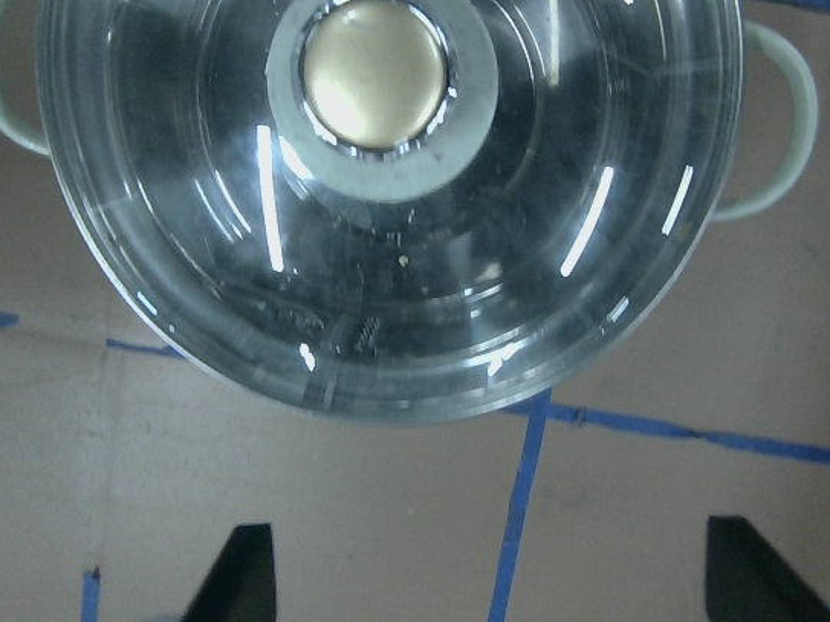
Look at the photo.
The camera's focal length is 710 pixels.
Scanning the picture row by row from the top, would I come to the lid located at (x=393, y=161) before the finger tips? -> Yes
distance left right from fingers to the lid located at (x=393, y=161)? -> Left 2.3 centimetres
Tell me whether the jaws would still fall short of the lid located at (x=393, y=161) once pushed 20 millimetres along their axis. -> Yes
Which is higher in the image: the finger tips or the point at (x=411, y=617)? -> The finger tips
